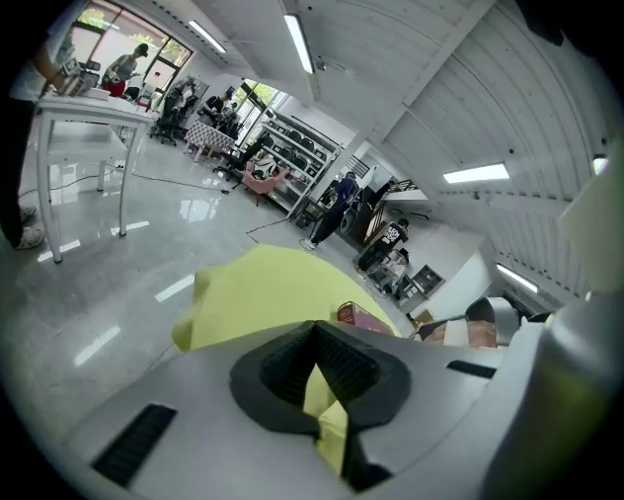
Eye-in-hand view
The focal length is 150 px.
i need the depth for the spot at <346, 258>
Its depth is about 145.0 inches.
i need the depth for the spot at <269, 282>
Its depth is about 10.7 inches.
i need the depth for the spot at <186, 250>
Its depth is about 37.8 inches.
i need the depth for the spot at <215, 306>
Its depth is about 6.6 inches.
